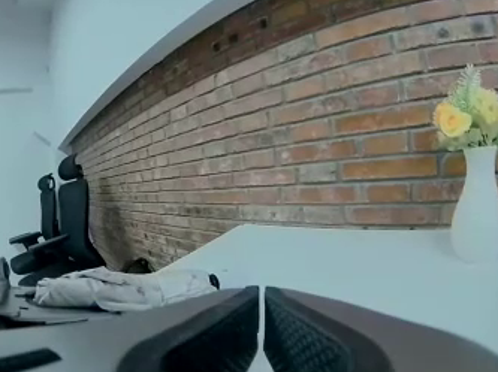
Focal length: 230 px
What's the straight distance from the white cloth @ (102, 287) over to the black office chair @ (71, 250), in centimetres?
Around 178.6 centimeters
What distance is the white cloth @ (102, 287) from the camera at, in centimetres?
Around 18.0 centimeters
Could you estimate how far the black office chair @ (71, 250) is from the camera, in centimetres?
Around 137.2 centimeters
